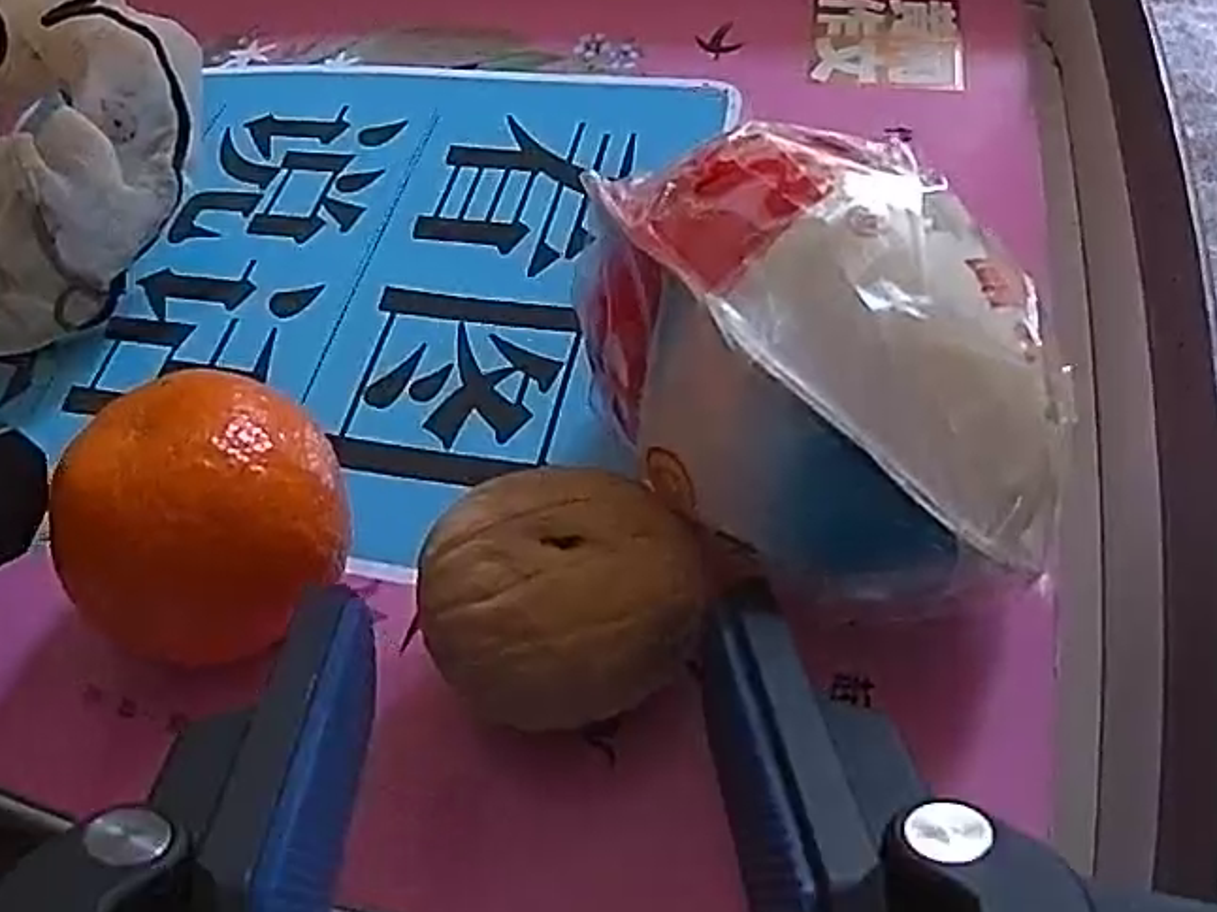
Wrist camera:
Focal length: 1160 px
the walnut at (560, 622) how wide
A) 3.4cm
B) 0.7cm
C) 0.3cm
D) 1.5cm

A) 3.4cm

